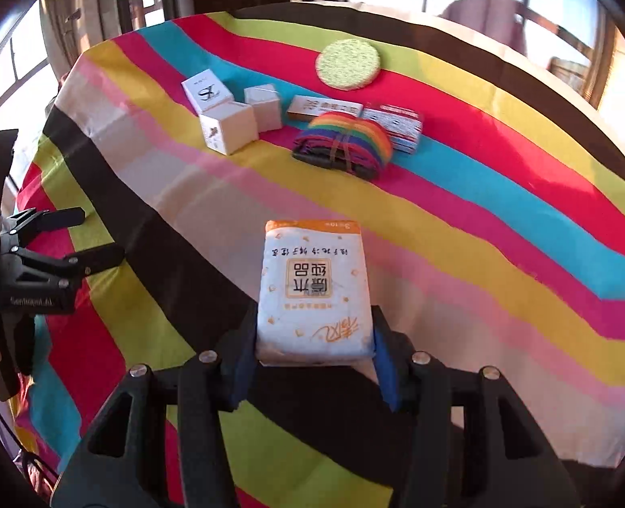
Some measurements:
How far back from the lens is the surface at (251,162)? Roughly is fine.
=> 208 millimetres
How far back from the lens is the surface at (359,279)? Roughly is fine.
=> 111 millimetres
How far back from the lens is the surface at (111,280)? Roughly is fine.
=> 133 millimetres
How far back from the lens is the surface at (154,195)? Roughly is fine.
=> 186 millimetres
